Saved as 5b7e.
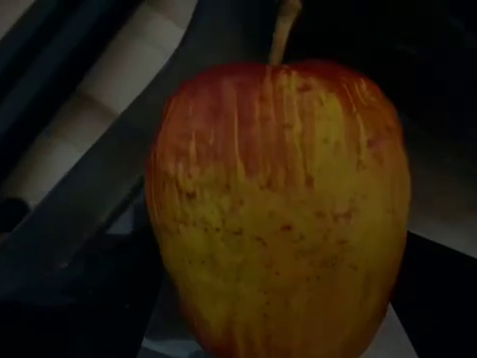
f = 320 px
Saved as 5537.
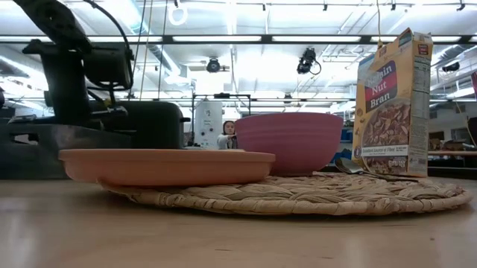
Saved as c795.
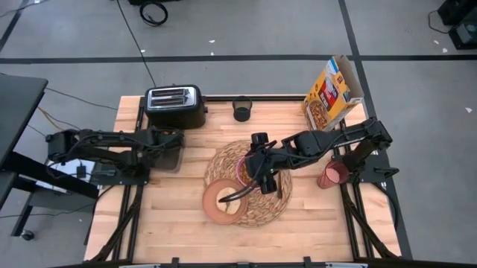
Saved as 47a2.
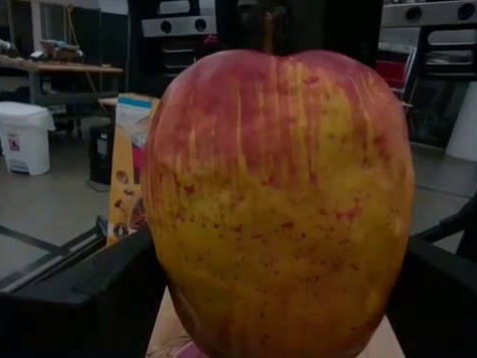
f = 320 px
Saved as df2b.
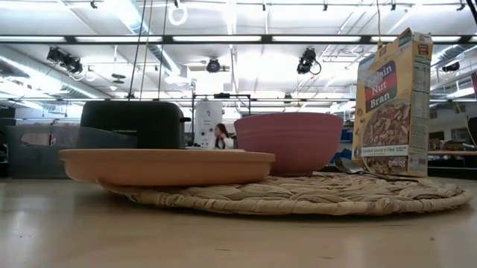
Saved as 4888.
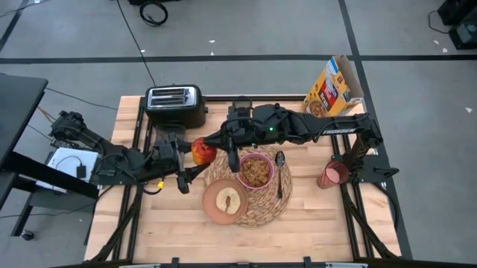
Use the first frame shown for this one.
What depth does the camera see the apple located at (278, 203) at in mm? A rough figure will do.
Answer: 69
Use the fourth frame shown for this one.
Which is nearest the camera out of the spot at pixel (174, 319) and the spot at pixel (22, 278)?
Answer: spot at pixel (174, 319)
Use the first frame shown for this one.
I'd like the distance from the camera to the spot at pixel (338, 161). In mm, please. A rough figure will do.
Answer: 69
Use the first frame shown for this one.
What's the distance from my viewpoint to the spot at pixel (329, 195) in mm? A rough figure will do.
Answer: 69
